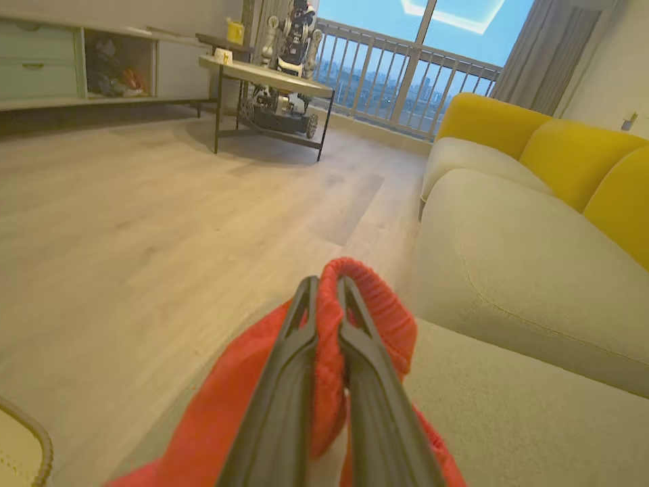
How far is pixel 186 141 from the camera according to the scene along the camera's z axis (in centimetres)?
198.5

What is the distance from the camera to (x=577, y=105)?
2.582 m

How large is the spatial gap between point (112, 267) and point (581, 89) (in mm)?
3399

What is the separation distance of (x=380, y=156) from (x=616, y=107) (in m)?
1.631

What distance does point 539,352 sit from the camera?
0.504m

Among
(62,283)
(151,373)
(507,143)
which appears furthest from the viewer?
(507,143)

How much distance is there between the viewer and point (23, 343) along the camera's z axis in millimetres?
626

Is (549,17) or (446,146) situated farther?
(549,17)

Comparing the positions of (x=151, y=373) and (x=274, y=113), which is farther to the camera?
(x=274, y=113)

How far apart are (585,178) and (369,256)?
1.045 metres

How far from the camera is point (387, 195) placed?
2.017m

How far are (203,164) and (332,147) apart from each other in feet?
4.366

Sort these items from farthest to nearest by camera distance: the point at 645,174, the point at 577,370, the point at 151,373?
1. the point at 645,174
2. the point at 151,373
3. the point at 577,370

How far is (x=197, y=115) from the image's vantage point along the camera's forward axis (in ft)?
8.680

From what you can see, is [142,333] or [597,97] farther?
[597,97]

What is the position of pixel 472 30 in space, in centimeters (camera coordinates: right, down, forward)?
(144.8, -209.5, 326.1)

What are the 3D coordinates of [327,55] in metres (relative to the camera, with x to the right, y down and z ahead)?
(0.034, -2.095, 3.741)

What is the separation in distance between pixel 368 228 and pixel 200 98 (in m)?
1.728

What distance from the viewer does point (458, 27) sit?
3.291m

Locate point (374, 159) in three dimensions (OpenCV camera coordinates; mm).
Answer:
(423, -706, 2812)

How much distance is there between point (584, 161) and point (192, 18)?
110.05 inches

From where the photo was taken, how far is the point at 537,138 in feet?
7.325

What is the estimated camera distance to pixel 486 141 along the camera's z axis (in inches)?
99.35
